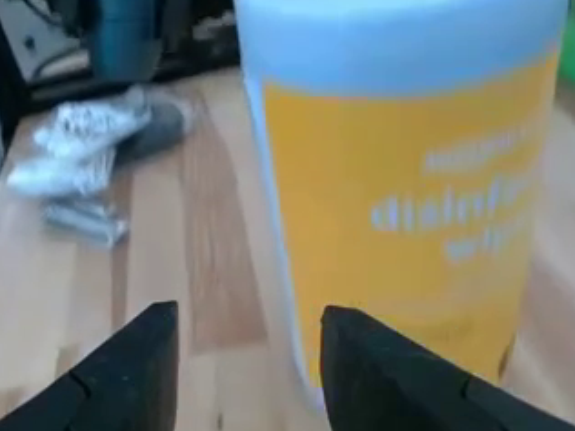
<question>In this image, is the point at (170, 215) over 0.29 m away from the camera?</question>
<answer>Yes.</answer>
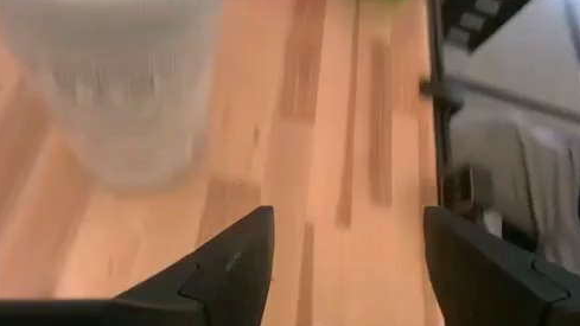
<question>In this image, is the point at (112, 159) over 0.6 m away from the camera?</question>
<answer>No.</answer>
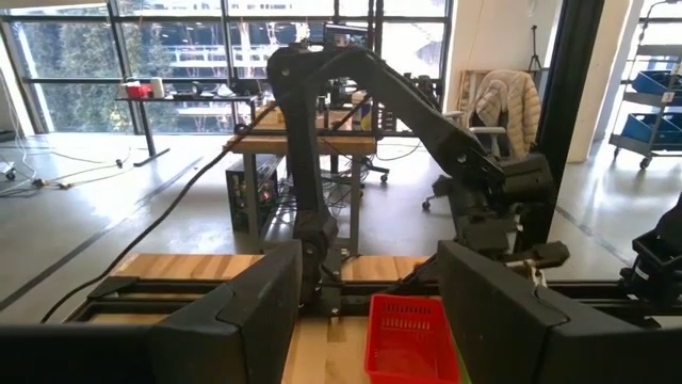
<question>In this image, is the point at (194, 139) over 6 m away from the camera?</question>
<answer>No.</answer>
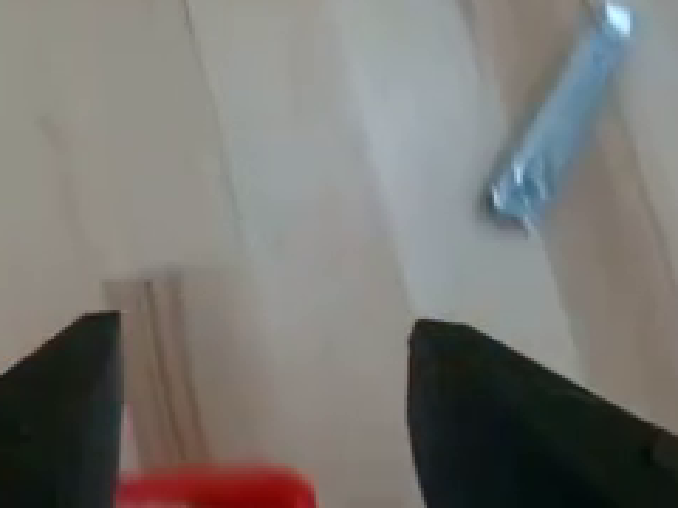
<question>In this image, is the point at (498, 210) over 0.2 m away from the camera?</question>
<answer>Yes.</answer>
